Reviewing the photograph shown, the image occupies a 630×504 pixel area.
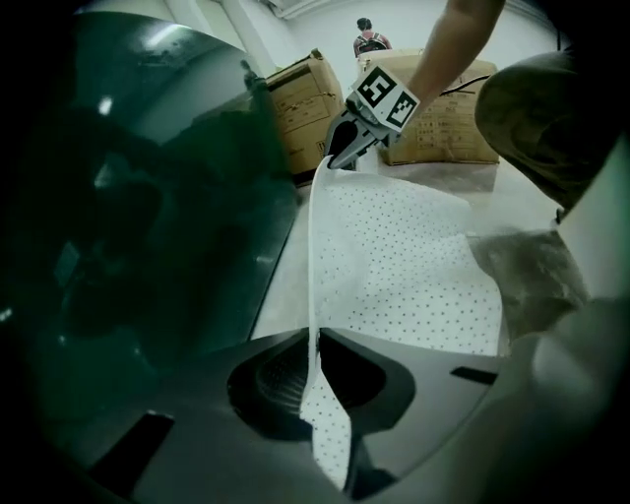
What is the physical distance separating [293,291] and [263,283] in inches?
3.09

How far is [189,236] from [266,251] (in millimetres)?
194

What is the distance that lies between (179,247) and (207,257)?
47mm

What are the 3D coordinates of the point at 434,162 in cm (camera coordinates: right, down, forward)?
(55.6, -42.1, 52.1)

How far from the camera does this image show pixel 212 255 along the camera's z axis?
20.9 centimetres

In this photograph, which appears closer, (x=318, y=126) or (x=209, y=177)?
(x=209, y=177)

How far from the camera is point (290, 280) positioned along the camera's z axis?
0.352 meters

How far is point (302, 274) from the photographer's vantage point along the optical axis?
0.352 metres

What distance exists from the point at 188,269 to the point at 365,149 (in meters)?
0.350

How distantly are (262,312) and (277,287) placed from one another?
6.7cm

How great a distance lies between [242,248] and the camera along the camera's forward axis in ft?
0.912

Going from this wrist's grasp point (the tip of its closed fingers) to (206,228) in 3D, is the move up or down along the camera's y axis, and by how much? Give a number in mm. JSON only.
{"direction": "up", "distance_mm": 91}

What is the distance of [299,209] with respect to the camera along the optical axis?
0.586 m

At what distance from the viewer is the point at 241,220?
27.5 cm

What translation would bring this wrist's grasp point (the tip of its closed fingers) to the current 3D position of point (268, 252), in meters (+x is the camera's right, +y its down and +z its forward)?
(-0.126, -0.055, 0.257)

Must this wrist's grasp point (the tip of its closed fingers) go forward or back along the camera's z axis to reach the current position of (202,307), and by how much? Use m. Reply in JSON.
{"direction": "forward", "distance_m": 0.073}

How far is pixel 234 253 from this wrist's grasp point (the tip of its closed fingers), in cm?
22.1

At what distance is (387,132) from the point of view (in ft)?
0.658

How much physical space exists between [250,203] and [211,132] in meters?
0.159

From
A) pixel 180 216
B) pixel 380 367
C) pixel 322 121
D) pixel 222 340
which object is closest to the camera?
pixel 380 367

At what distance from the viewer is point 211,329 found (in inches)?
7.54

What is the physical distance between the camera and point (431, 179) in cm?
44.6

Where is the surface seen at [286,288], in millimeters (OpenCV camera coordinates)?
(-65, 83, 337)

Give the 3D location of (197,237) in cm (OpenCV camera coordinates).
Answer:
(-17.1, -2.2, 18.3)

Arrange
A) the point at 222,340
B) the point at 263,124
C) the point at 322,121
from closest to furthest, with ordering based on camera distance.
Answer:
1. the point at 222,340
2. the point at 263,124
3. the point at 322,121

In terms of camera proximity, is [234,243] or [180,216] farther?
[234,243]

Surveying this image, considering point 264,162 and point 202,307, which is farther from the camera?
point 264,162
